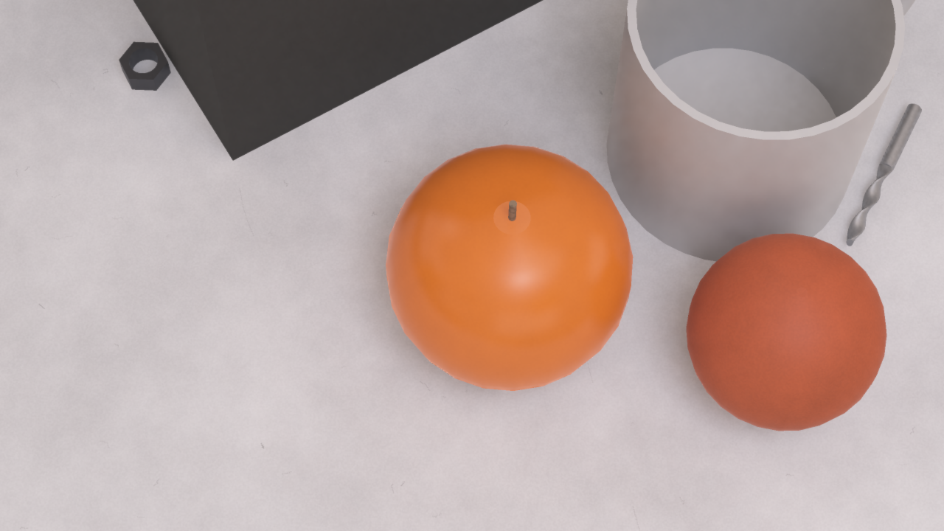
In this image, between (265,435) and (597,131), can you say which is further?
(597,131)

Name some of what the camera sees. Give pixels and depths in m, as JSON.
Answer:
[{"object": "nut", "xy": [141, 54], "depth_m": 0.721}, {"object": "ball", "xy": [786, 332], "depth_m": 0.611}]

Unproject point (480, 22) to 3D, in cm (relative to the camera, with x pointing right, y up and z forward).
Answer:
(0.3, 9.2, 72.4)

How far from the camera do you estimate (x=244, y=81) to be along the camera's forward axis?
0.665 metres

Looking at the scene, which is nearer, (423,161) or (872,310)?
(872,310)

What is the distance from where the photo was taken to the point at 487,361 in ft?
2.035

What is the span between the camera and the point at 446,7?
699 mm

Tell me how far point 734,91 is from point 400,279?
6.56 inches

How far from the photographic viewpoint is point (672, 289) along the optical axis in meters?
0.687

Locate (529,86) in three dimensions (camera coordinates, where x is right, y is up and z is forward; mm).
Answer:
(22, 68, 721)

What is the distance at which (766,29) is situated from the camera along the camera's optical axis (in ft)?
2.319

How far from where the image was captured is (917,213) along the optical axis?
700mm

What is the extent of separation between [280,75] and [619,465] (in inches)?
7.15

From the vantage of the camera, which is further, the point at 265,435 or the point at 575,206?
the point at 265,435

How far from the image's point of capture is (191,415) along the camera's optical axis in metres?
0.666

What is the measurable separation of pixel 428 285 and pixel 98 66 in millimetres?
185

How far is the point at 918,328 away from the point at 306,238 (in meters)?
0.223

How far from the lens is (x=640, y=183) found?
26.49 inches
